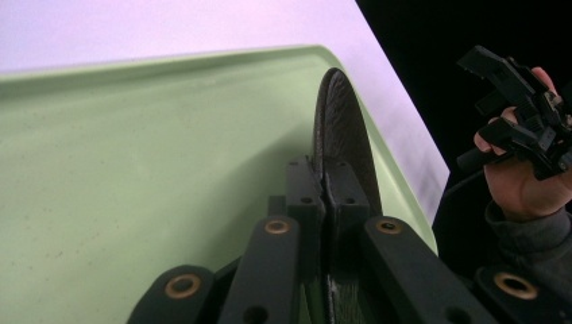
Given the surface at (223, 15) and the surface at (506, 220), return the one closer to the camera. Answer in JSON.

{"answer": "surface at (223, 15)"}

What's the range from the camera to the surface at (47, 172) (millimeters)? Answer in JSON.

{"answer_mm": 116}

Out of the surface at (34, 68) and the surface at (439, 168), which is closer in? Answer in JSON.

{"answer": "surface at (34, 68)"}

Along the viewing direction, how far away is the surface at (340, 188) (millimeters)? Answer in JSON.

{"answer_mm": 90}

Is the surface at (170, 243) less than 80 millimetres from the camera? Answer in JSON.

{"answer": false}

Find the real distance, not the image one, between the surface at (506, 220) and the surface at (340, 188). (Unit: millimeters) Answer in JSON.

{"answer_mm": 426}

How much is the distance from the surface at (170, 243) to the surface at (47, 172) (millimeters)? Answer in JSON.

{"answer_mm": 59}

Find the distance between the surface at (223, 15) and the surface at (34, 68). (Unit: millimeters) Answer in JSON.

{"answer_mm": 143}

